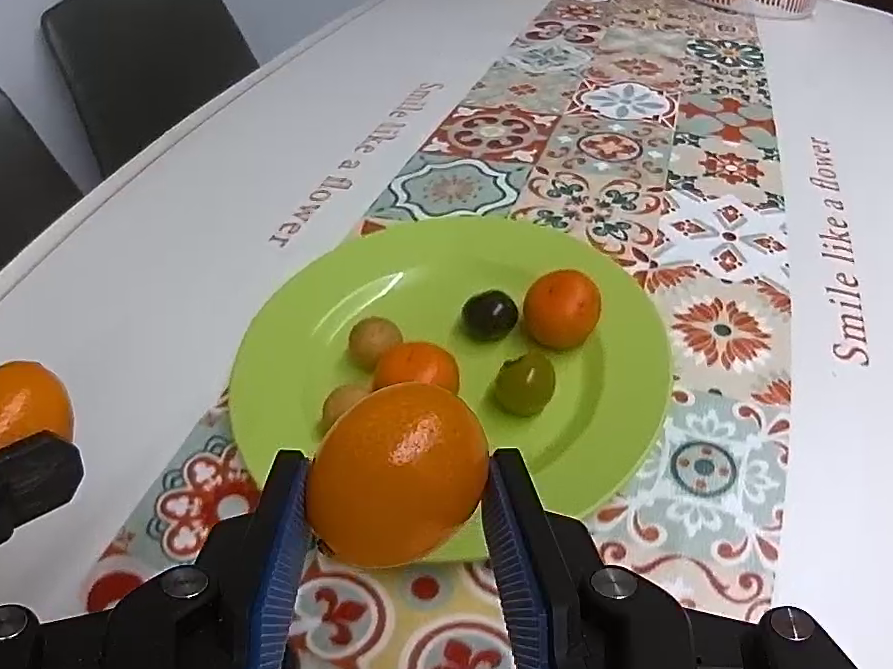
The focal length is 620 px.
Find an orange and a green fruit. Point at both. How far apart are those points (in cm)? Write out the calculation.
Orange: pixel (396, 479), depth ≈ 10.8 cm
Green fruit: pixel (524, 385), depth ≈ 27.2 cm
Gap in the image plane ≈ 5.8 cm
Depth gap = 27.2 - 10.8 = 16.4 cm
Total distance = √(gap in the image plane² + depth gap²) = √(5.8² + 16.4²) = 17.4 cm
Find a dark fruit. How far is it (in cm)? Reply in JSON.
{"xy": [490, 312], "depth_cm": 31.1}
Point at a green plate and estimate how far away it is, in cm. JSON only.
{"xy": [418, 272], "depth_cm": 36.4}
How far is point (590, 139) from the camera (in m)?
0.476
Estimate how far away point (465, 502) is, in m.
0.112
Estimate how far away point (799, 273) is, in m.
0.328
